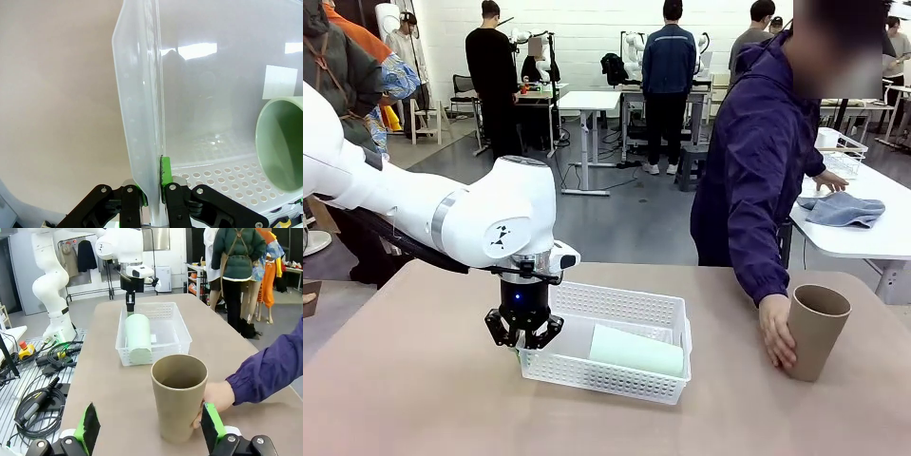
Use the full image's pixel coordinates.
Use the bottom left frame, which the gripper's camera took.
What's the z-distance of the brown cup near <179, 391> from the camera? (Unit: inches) About 9.8 inches.
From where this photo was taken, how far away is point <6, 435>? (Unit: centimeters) About 47.6 centimeters.
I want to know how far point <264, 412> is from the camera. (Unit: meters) I'd estimate 0.372 meters.
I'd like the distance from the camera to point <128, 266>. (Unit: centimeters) About 60.3 centimeters.
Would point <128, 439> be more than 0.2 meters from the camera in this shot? yes
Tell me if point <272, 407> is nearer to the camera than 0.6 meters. yes
